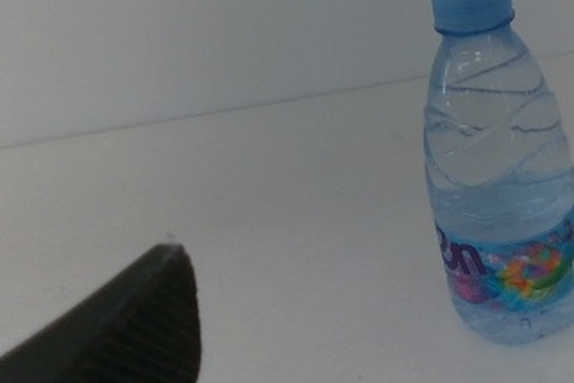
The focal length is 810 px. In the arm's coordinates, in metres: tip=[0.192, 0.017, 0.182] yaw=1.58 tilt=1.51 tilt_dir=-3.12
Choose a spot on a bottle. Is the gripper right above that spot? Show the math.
Bottle: at (498, 160)
Where the gripper would land: below the picture
Error right in the picture ≈ 0.019 m
Error up in the picture ≈ 0.197 m
Picture right, in the arm's axes = (cos(yaw), sin(yaw)) = (cos(1.58), sin(1.58)) = (-0.009, 1.000)
Picture up, in the arm's axes = (-sin(yaw), cos(yaw)) = (-1.000, -0.009)
Move = error right × picture right + error up × picture up = 0.019 × (-0.009, 1.000) + 0.197 × (-1.000, -0.009) = (-0.197, 0.017) m
Target = tip + move = (0.192, 0.017) + (-0.197, 0.017) = (-0.005, 0.034) m
Distance to move = √((-0.197)² + 0.017²) = 0.198 m
Lined up (within 0.02 m)? 0.198 ≥ 0.02, so no
